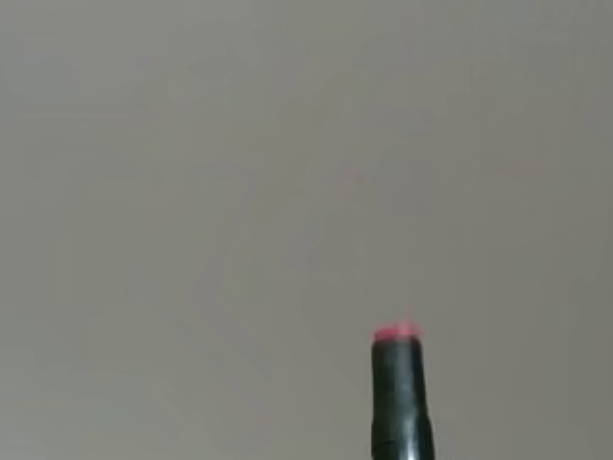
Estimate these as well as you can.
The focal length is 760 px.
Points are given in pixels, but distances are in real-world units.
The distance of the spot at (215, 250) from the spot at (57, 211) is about 3.8 in.
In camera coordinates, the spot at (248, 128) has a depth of 13.9 in.
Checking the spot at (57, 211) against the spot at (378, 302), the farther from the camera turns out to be the spot at (57, 211).
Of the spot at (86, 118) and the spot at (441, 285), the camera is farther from the spot at (86, 118).
